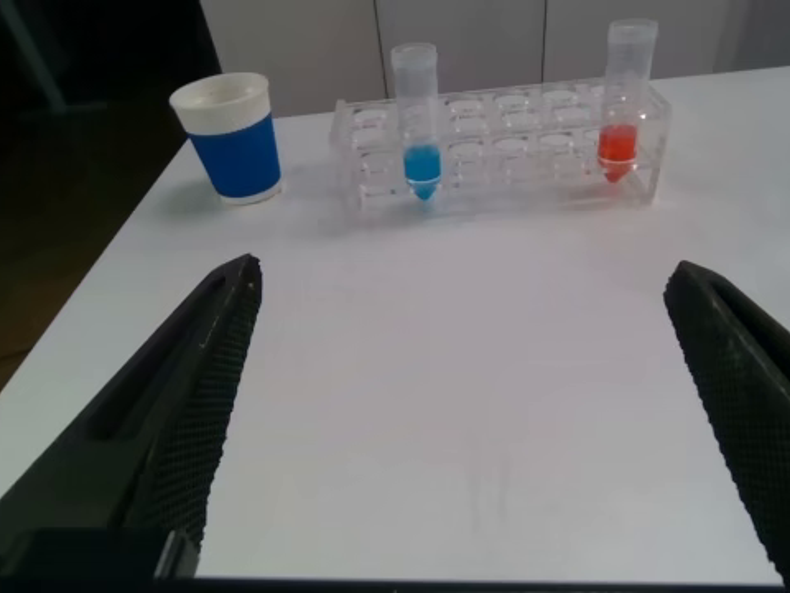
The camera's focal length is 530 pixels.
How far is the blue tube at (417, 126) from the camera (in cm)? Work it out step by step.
True span ≈ 10.8 cm
Edges: (413, 43), (421, 199)
Span in the image = √((421 - 413)² + (199 - 43)²) = 156 px
Depth = focal length · true span / span in the image = 530 · 10.8 / 156 = 36.7 cm
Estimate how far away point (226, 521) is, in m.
0.243
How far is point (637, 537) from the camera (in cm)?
21.9
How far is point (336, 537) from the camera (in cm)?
23.2
